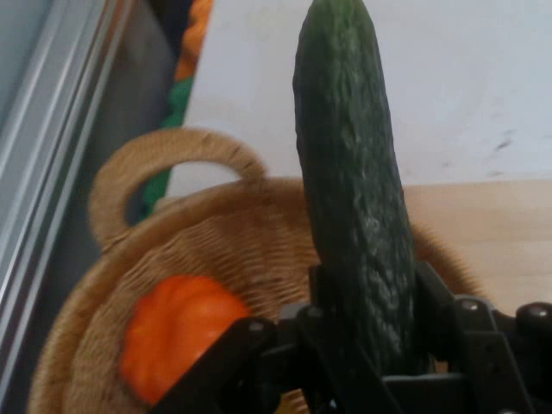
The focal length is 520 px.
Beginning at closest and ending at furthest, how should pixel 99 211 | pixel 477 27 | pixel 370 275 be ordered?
pixel 370 275, pixel 99 211, pixel 477 27

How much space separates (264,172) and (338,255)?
0.15 m

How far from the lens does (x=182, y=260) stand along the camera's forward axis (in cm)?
31.8

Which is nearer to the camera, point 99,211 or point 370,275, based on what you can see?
point 370,275

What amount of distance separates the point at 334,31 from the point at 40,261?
14.98 inches

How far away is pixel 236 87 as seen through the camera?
429mm

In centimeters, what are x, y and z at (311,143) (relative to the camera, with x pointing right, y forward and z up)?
(1.1, 15.6, 1.9)

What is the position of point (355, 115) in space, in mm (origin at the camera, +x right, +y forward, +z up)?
(23, 151, 26)

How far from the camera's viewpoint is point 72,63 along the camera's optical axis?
49.0cm

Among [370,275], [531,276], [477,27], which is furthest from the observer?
[477,27]

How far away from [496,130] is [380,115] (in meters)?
0.27

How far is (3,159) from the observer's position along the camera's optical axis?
1.450 ft

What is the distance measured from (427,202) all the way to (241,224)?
14.0cm

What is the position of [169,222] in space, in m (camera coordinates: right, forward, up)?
(-0.062, 0.302, -0.010)

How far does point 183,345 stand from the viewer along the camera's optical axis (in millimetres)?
268

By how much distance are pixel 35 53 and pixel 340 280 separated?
447mm

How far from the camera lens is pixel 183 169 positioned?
0.41m

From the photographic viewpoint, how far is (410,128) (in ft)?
1.31

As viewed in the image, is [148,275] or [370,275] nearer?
[370,275]

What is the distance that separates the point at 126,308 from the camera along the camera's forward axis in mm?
303

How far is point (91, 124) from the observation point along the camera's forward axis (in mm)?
511

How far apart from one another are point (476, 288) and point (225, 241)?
14.6 centimetres

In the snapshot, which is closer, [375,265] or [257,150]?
[375,265]
